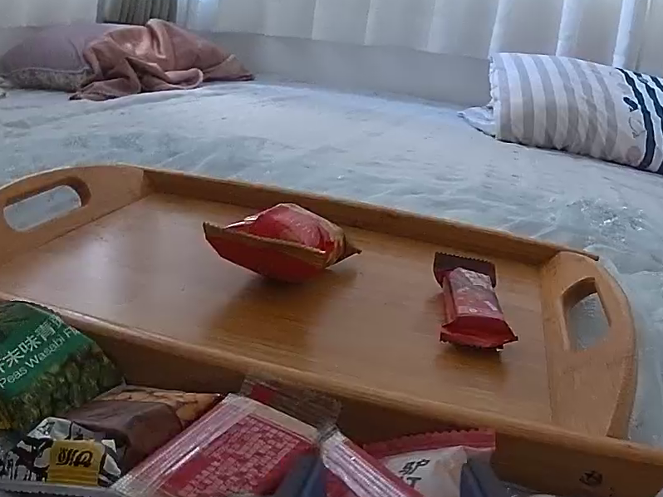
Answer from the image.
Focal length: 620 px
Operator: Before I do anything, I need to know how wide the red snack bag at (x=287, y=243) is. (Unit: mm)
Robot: About 41 mm
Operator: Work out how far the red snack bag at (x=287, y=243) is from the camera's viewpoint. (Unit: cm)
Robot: About 29.7 cm
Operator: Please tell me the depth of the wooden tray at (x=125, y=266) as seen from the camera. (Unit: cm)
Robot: About 32.7 cm
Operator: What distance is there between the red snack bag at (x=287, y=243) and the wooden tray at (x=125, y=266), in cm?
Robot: About 10.4 cm
